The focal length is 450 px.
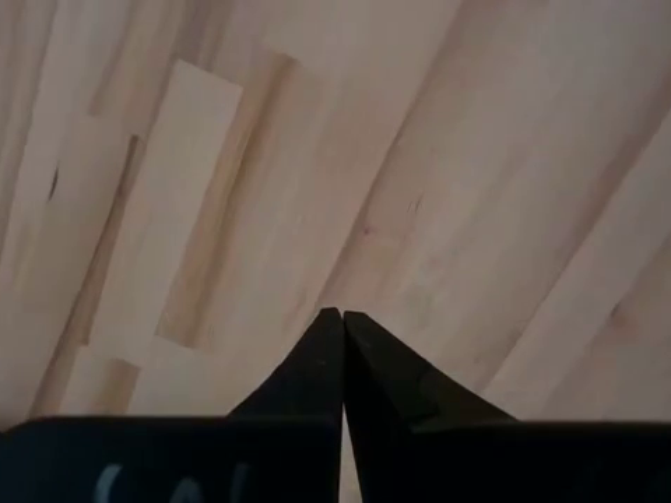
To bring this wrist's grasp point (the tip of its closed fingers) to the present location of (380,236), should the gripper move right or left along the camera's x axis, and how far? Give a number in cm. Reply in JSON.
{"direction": "right", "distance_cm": 2.6}

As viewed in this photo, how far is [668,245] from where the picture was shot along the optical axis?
30.3 centimetres

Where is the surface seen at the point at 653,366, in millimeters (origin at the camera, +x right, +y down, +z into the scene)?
(225, 82, 332)

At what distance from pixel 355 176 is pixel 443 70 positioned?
0.078 meters

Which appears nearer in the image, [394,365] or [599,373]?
[394,365]

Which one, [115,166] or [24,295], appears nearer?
[115,166]

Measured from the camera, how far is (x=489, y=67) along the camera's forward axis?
265mm

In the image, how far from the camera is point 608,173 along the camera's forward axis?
28.7 centimetres

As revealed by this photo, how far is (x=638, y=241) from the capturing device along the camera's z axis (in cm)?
30.1

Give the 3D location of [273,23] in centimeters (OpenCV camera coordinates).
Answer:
(-3.5, -12.8, 25.2)

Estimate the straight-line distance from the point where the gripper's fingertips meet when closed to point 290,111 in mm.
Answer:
190

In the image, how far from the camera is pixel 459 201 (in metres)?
0.288

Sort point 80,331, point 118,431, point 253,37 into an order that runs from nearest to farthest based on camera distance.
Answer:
1. point 118,431
2. point 253,37
3. point 80,331

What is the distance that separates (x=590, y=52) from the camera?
0.869 ft

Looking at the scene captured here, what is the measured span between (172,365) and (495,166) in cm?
25.4

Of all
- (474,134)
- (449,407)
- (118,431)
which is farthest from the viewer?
(474,134)

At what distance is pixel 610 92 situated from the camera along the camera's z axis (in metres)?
0.272

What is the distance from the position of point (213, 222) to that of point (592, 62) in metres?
0.242

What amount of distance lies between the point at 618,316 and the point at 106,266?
0.347 meters

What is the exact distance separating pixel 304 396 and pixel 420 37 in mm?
246

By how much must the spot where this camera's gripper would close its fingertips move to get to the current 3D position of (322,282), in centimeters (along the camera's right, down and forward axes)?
(-1.2, 0.1, 19.2)

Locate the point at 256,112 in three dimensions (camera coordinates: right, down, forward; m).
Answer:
(-0.047, -0.082, 0.266)

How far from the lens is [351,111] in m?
0.269

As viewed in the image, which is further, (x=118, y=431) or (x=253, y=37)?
(x=253, y=37)

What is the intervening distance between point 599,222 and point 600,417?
0.497 feet

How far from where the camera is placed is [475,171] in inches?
11.14

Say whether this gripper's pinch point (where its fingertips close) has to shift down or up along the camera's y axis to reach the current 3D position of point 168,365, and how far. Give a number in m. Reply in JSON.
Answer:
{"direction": "down", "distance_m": 0.062}
